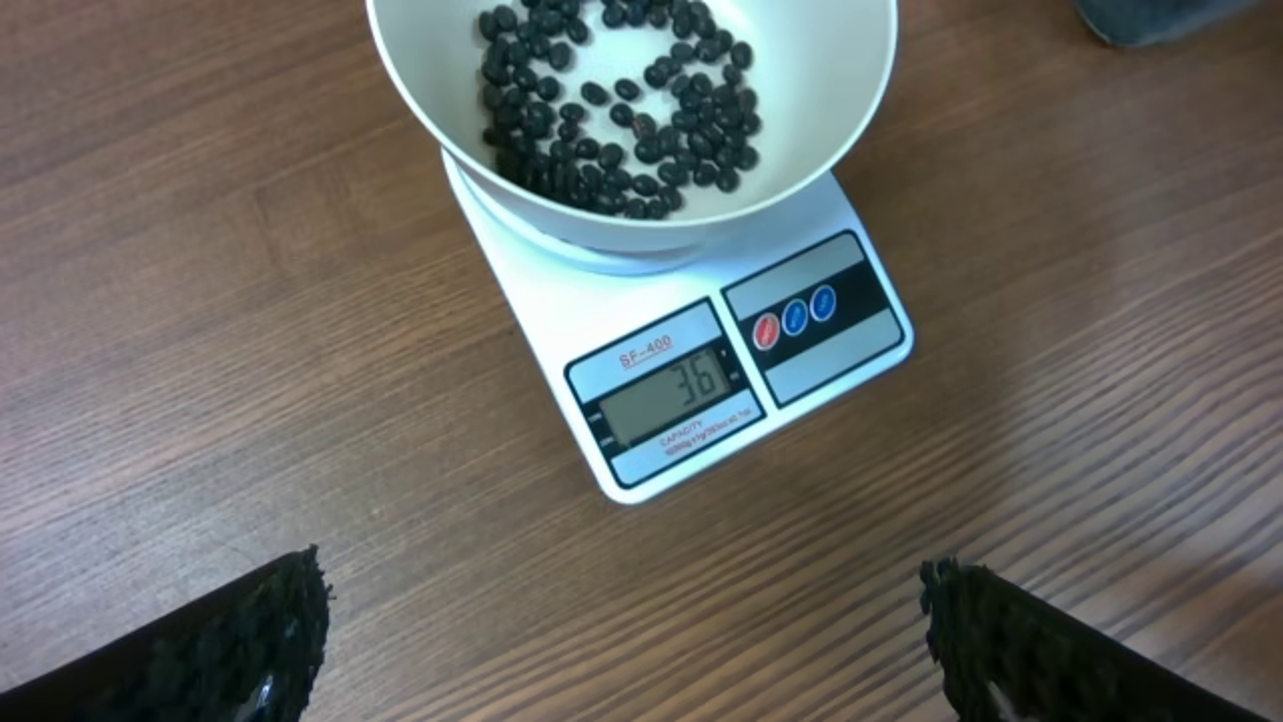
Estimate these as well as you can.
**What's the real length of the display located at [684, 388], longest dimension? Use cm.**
I'd guess 5.1 centimetres.

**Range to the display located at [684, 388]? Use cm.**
Looks like 26.4 centimetres.

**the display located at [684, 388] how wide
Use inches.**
roughly 0.8 inches

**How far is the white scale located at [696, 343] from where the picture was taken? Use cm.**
Maybe 26.6 centimetres.

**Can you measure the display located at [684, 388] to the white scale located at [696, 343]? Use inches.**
About 0.7 inches apart.

